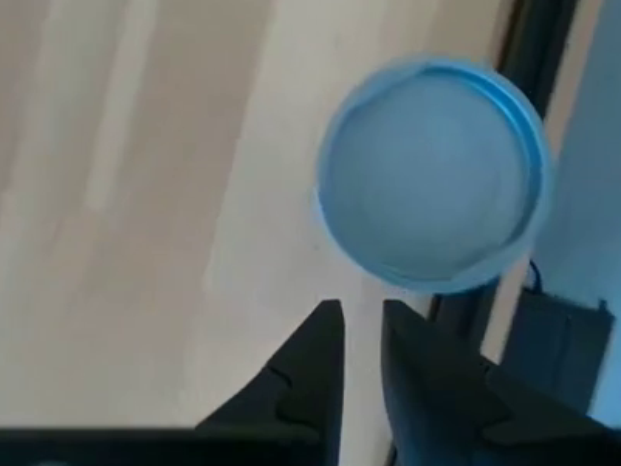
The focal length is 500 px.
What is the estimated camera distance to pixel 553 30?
20.1cm

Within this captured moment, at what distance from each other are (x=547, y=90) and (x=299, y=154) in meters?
0.10

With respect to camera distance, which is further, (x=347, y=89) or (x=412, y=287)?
(x=347, y=89)

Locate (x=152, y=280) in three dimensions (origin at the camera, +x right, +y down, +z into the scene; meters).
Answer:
(-0.068, 0.021, 0.216)

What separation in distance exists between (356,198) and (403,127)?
0.02 meters

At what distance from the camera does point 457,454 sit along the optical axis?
63 millimetres

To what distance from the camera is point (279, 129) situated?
0.705ft

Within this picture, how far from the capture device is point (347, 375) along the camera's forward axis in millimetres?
218

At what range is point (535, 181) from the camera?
0.14 m

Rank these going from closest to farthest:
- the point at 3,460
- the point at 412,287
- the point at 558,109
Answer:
1. the point at 3,460
2. the point at 412,287
3. the point at 558,109

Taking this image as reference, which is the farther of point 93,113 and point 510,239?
point 93,113

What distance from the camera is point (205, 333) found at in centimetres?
21.7

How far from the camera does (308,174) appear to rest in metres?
0.21

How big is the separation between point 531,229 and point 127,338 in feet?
0.55

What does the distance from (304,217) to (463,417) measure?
159mm

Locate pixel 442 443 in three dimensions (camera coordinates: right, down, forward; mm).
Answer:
(18, 29, 68)

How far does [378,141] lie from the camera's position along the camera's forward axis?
0.460ft
